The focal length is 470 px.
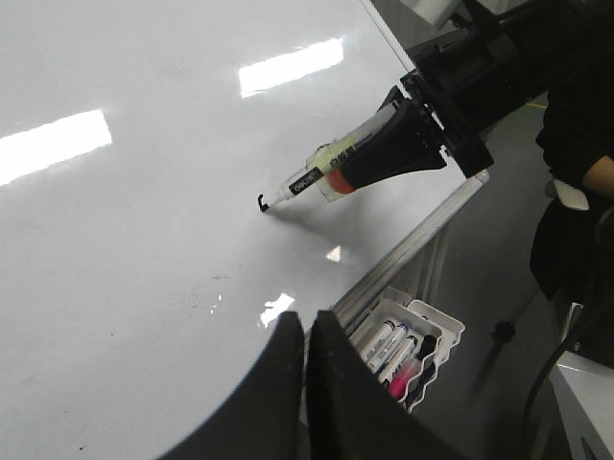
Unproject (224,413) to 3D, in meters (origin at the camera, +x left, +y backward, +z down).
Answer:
(0.012, -0.071, 0.030)

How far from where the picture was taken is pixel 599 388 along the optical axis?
47.2 centimetres

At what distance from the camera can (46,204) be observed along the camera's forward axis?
0.917ft

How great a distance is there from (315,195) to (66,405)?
0.246 meters

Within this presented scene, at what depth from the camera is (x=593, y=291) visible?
491 millimetres

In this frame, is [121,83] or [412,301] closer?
[121,83]

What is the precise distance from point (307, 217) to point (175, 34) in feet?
0.619

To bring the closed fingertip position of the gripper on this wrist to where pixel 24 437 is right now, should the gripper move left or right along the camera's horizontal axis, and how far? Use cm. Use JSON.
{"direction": "left", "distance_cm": 13.6}

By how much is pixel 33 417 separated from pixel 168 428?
69 mm

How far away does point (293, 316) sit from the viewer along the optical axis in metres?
0.108

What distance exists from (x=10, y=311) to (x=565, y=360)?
492 mm

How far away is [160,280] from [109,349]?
51 mm

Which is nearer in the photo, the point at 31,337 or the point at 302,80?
the point at 31,337

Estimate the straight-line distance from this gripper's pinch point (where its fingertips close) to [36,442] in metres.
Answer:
0.192

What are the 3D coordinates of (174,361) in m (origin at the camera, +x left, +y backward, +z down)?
(0.080, -0.286, 0.091)

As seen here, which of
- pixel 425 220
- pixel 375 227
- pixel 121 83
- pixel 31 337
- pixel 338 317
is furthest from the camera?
pixel 425 220

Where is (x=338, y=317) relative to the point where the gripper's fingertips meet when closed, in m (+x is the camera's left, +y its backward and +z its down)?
(-0.025, -0.258, 0.051)

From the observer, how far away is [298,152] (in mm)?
430

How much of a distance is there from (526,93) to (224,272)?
0.760 feet

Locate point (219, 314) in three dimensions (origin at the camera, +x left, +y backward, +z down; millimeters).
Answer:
(59, -316, 69)

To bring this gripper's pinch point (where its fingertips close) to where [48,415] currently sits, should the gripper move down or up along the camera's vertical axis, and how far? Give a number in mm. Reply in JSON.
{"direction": "down", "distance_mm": 69}

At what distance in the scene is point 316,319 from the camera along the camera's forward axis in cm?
10.5

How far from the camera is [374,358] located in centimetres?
54.3

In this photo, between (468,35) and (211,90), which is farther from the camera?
(211,90)

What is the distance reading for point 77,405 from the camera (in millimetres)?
248

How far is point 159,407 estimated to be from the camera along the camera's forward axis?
0.271m

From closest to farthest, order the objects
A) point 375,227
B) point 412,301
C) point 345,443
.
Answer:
point 345,443 → point 375,227 → point 412,301
